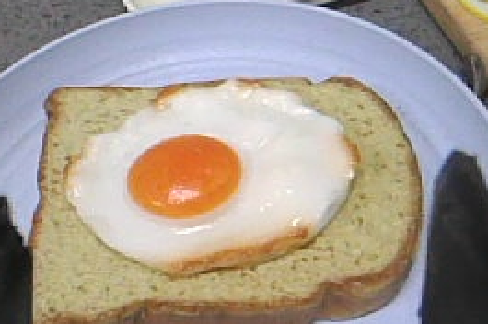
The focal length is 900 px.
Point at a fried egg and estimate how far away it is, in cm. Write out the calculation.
Position in the image: (225, 173)
Endpoints: (68, 200), (356, 150)
Apparent size = sqrt((356 - 68)**2 + (200 - 150)**2) = 292 px
Actual size ~ 10.5 cm
Distance = focal length * actual size / apparent size = 900 * 10.5 / 292 = 32.4 cm
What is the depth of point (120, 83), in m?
0.392
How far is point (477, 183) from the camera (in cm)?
11.1
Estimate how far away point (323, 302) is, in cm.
30.2
